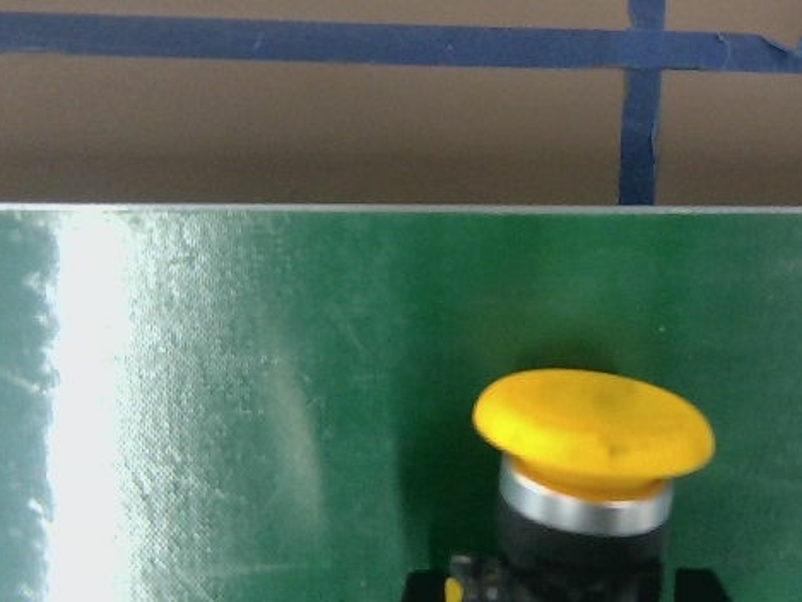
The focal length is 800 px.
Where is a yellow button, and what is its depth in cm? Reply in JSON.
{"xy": [594, 435], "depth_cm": 13.5}
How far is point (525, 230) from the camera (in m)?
0.149
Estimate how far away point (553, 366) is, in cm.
15.5
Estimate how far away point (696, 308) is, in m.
0.153
